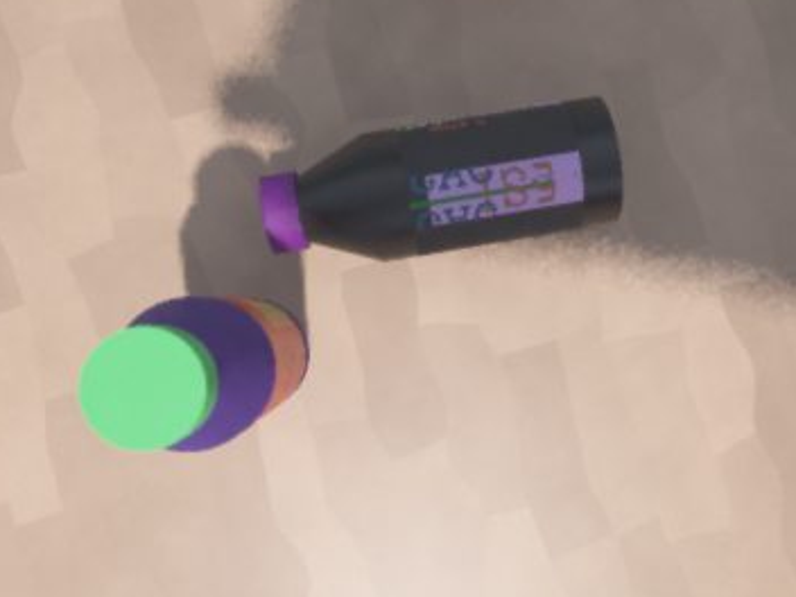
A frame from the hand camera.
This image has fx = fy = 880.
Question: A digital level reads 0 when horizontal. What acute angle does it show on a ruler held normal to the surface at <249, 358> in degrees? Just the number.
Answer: 18

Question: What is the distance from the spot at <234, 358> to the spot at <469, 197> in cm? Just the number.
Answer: 11.2

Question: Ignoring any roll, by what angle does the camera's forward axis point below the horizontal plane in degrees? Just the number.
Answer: 89

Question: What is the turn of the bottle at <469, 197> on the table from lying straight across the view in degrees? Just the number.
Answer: 10

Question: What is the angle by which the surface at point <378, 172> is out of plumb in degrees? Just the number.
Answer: 77

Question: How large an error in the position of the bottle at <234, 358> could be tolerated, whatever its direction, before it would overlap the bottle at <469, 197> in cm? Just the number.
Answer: 1.8

